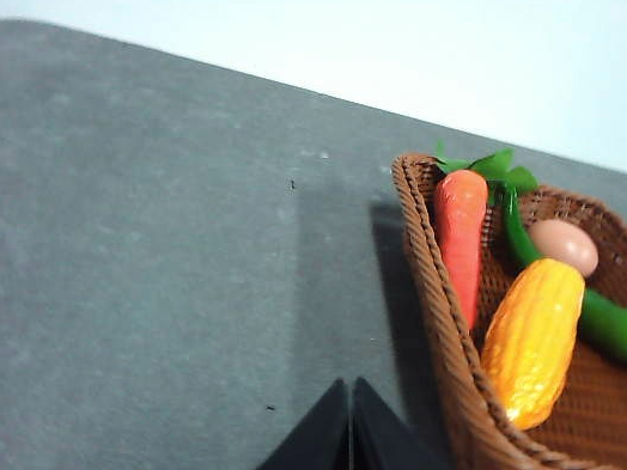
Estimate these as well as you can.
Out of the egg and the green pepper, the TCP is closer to the green pepper.
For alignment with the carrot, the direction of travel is right.
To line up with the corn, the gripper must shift right.
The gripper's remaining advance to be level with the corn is 147 mm.
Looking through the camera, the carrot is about 370 mm away.
